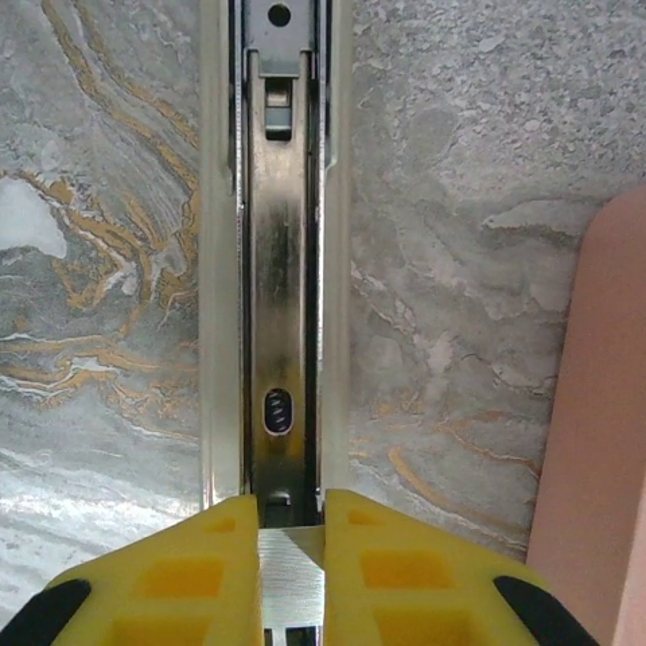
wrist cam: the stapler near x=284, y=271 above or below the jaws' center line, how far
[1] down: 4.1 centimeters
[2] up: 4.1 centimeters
2

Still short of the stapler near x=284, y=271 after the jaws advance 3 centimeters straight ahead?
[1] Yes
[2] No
2

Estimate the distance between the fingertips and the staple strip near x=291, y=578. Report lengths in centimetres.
0.9 centimeters

